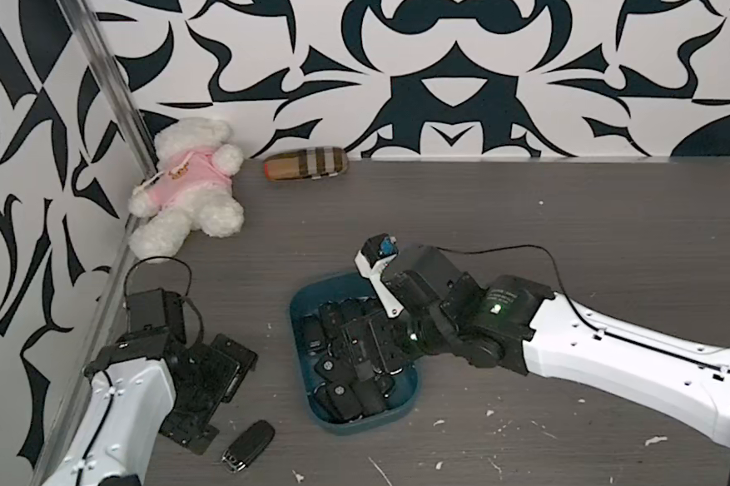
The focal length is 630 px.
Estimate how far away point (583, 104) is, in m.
1.173
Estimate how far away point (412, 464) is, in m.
0.866
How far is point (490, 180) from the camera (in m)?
1.241
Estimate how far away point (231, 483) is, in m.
0.848
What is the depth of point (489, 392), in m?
0.931
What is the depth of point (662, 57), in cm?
109.7
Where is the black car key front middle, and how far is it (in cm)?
(315, 334), 96.2 cm
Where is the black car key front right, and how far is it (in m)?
(372, 394), 0.901 m
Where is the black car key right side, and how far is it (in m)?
(392, 358), 0.697 m
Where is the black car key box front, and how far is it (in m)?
(333, 401), 0.891 m
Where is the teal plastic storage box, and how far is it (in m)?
(311, 292), 0.967 m
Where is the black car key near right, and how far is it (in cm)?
(339, 376), 92.6 cm
